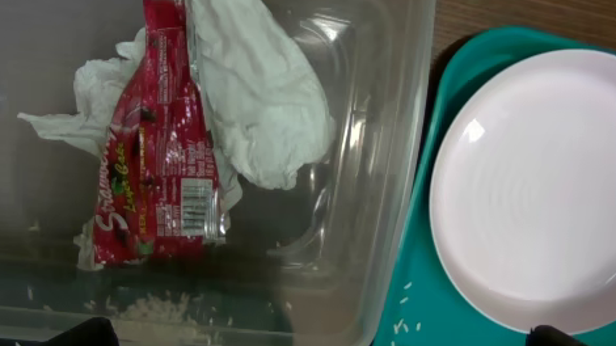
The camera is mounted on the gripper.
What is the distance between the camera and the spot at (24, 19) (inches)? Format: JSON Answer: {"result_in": 10.0}
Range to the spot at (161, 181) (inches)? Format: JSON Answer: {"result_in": 9.3}
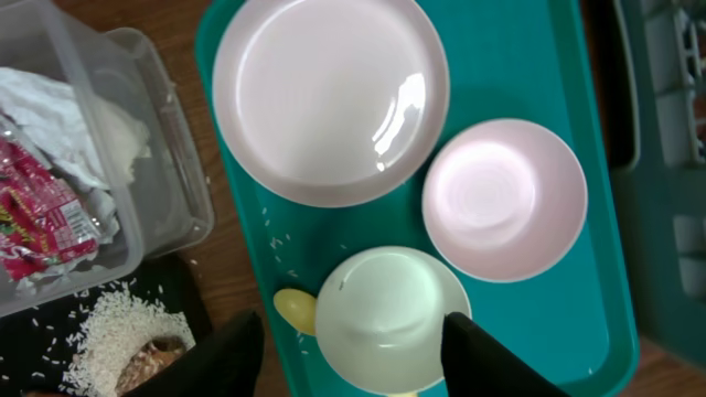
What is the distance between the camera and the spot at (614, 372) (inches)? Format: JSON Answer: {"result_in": 12.3}
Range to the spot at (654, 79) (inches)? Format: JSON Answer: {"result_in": 9.7}
